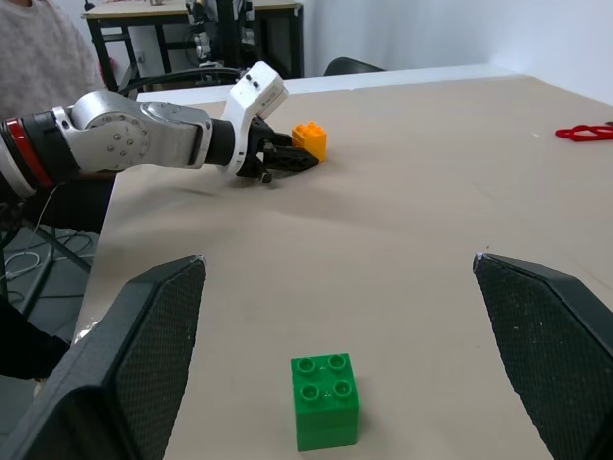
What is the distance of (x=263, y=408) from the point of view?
21.8 centimetres

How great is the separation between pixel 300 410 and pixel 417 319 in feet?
0.39

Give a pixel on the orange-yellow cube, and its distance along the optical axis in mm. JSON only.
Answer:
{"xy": [310, 140], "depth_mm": 460}

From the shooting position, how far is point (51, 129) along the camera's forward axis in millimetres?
307

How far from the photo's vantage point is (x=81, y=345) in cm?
6.1

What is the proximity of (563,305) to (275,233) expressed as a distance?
29.7 cm

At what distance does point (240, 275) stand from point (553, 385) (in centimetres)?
25.9

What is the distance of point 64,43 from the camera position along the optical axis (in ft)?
3.29

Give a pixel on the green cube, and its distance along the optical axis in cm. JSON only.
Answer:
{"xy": [326, 399], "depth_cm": 18.5}

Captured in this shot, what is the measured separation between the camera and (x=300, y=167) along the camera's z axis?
45.7cm

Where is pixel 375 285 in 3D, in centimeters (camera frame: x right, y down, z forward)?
(5.2, 4.2, 29.7)

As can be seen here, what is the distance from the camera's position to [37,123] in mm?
305

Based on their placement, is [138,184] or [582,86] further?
[582,86]

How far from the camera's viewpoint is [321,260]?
32.3 centimetres

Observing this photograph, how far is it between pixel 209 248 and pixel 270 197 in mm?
98

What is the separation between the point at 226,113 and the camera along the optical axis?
0.42 metres

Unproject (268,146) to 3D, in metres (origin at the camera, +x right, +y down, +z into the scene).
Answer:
(-0.040, -0.090, 0.423)

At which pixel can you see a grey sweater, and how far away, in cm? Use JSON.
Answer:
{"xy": [30, 59], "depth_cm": 91.7}

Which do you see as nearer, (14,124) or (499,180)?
(14,124)

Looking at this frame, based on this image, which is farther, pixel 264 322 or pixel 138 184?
pixel 138 184
